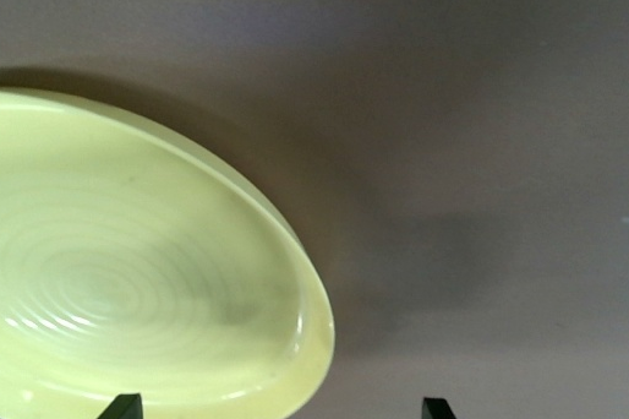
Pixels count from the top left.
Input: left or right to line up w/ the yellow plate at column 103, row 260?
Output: Left.
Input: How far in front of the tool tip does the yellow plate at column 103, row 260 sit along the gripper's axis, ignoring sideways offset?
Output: 1.6 centimetres.
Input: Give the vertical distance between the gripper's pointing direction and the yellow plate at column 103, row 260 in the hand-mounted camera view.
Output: 4.9 centimetres up.
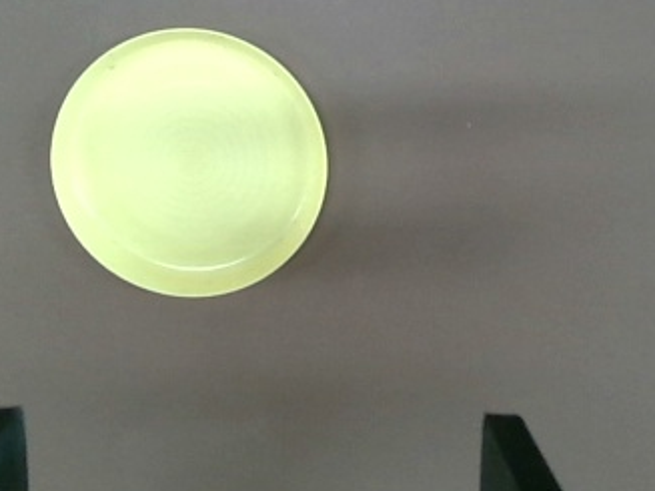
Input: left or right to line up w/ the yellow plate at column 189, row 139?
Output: Left.
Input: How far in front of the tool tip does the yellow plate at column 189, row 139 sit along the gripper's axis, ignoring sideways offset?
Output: 37.3 centimetres.
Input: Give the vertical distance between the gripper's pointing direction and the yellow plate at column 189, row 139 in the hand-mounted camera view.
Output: 2.2 centimetres up.
